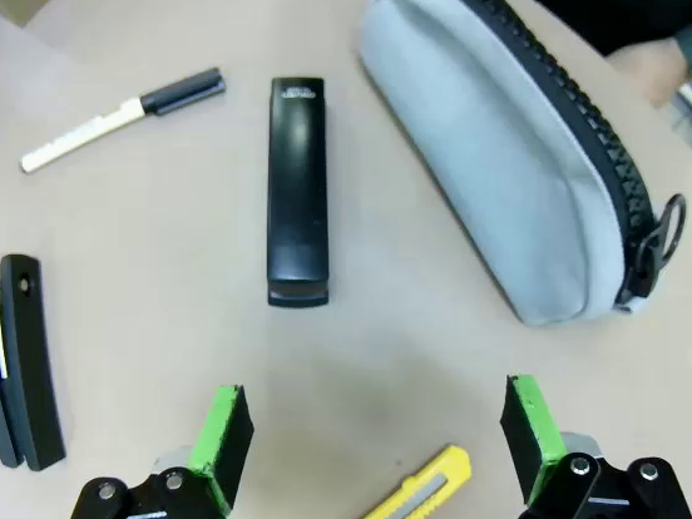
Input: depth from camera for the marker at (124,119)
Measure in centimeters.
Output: Close to 24.4 centimeters.
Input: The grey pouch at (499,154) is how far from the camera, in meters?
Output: About 0.205 meters.
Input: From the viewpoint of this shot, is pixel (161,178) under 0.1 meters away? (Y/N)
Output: N
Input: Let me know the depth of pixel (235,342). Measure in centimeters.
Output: 23.7 centimeters.
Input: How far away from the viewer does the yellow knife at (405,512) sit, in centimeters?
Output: The yellow knife at (405,512) sits about 23.1 centimeters away.
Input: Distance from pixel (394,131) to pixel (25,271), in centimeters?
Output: Estimated: 22.7 centimeters.
